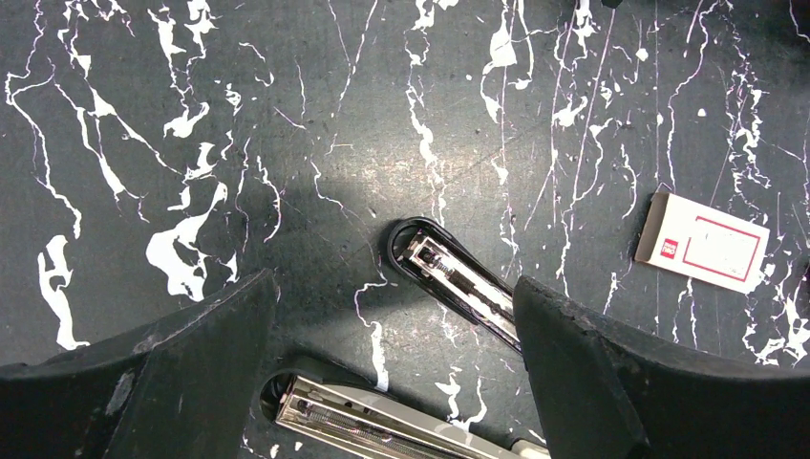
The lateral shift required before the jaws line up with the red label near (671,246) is 149 millimeters to the right.
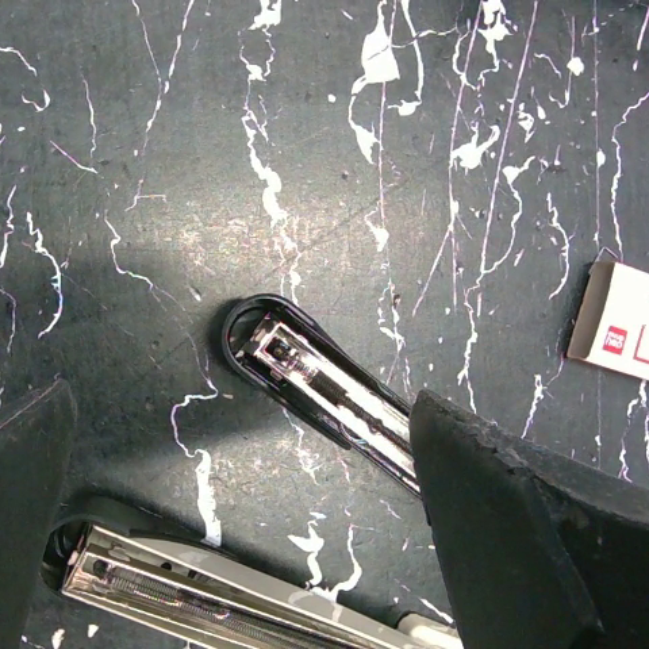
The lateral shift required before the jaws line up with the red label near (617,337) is 143 millimeters to the right.
